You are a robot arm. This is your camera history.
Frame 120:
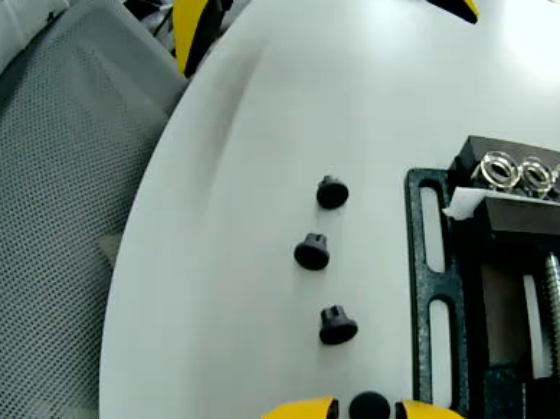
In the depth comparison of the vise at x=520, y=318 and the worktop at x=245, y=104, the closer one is the vise.
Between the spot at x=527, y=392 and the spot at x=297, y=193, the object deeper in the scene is the spot at x=297, y=193.
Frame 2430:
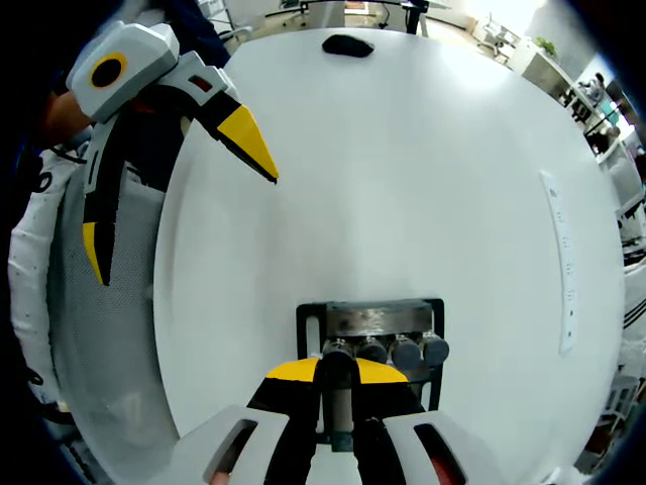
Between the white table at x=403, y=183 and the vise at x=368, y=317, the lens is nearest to the vise.
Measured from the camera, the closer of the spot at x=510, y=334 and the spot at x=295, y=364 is the spot at x=295, y=364.
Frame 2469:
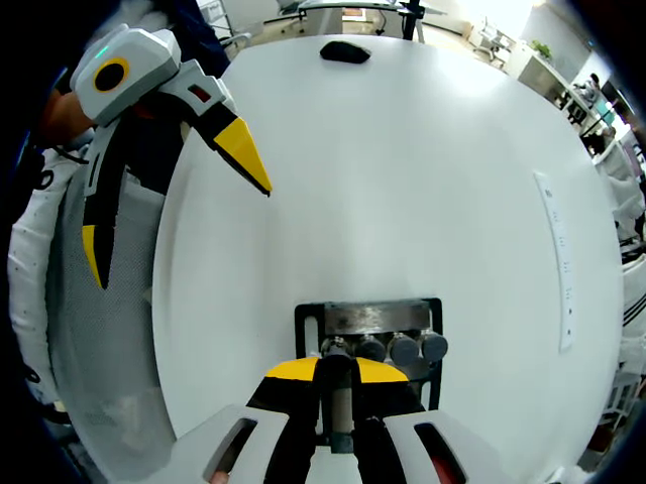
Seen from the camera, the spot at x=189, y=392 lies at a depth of 17.4cm.
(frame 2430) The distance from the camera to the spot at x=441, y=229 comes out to 20.0cm.
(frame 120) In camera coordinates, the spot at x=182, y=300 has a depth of 17.0cm.
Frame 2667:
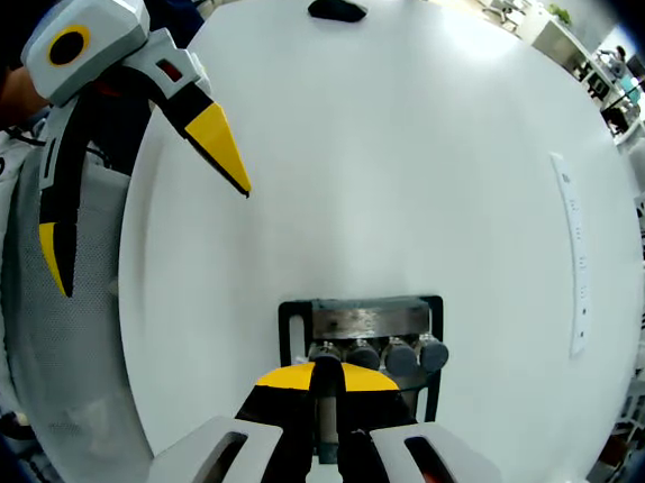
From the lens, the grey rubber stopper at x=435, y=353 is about 11.8cm away.
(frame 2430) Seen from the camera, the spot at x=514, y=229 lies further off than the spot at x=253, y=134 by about 9.7cm.
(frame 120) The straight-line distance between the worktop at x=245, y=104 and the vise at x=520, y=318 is 24.5cm.
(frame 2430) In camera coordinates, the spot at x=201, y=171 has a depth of 22.4cm.
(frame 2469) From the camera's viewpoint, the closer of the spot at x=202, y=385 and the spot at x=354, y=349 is the spot at x=354, y=349.
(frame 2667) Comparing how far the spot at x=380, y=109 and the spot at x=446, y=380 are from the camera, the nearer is the spot at x=446, y=380.
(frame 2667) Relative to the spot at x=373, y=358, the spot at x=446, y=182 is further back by 8.7cm.
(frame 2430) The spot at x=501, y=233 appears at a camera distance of 19.6cm.
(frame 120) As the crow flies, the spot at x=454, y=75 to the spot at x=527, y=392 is 26.4cm.
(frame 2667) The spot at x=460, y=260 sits 19.4cm from the camera.
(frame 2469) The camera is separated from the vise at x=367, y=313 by 14.7cm.
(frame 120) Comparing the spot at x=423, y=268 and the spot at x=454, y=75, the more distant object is the spot at x=454, y=75.
